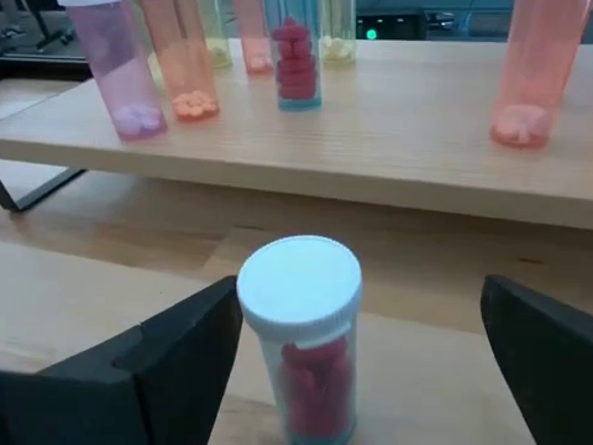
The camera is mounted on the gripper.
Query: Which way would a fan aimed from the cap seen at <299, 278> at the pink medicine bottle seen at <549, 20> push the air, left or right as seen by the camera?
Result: right
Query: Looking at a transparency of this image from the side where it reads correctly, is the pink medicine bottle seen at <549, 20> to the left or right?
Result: right
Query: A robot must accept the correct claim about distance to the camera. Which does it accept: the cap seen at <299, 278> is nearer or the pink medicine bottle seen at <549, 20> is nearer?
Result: the cap is nearer
